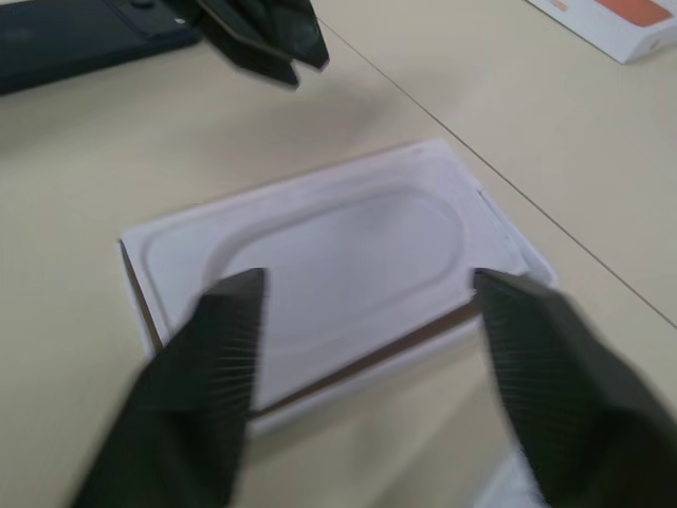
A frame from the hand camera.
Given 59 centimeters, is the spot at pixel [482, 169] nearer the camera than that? yes
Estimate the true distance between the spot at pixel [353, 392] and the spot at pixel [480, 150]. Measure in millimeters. Roughly 183 millimeters in a straight line.
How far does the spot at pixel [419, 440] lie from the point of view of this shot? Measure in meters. About 0.159 meters.
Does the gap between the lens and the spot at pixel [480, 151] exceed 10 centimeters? yes
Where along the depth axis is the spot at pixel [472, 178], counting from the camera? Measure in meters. Approximately 0.251 meters.
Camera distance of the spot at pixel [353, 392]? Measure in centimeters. The depth is 16.5 centimeters.
